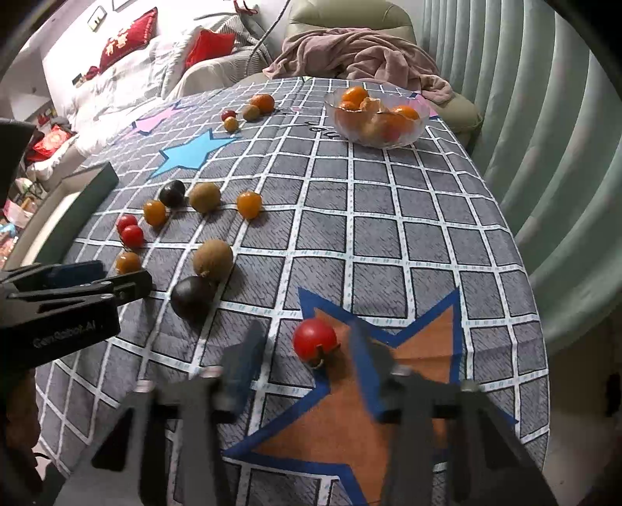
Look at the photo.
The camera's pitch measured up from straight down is 37°.
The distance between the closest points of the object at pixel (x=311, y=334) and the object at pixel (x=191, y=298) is 2.0 inches.
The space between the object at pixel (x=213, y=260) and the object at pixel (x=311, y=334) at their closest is 2.3 inches.
